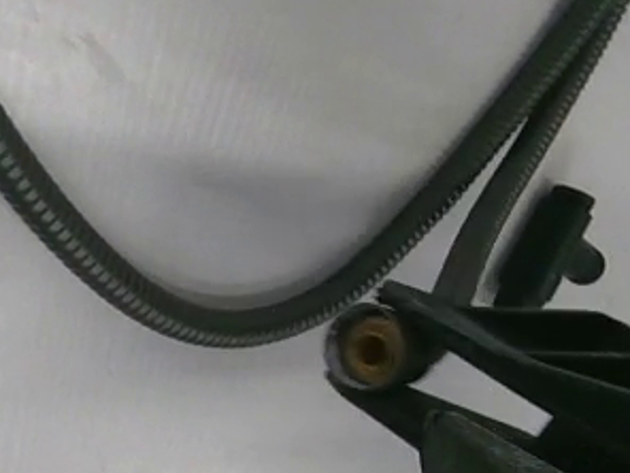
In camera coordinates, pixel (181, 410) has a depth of 12 inches.
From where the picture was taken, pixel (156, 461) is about 12 inches away.
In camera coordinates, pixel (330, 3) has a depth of 11 inches.
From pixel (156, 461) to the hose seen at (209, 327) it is 2 inches.
